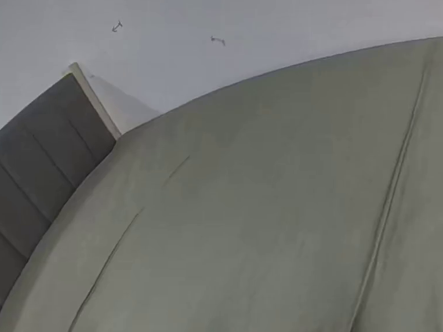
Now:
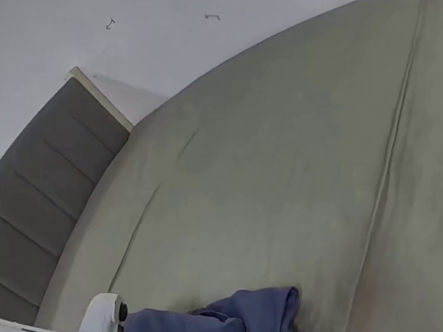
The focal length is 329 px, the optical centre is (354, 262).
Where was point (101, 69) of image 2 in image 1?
[100, 70]
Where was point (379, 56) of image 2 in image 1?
[379, 118]
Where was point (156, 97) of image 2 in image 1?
[148, 110]
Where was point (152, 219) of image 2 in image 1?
[129, 246]
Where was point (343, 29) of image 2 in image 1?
[346, 79]
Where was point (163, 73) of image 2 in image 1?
[160, 87]
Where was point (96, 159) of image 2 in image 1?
[79, 162]
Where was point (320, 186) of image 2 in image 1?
[308, 252]
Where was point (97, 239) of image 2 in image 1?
[69, 250]
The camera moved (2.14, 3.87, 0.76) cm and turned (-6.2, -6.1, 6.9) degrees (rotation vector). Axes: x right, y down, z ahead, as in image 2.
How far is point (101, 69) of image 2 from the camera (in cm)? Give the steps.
Match in image 1: (100, 70)
Lens distortion: too large to triangulate
Depth by eye ≈ 86.4 cm
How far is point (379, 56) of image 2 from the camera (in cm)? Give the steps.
Match in image 1: (379, 118)
Lens distortion: too large to triangulate
Depth by eye ≈ 48.8 cm
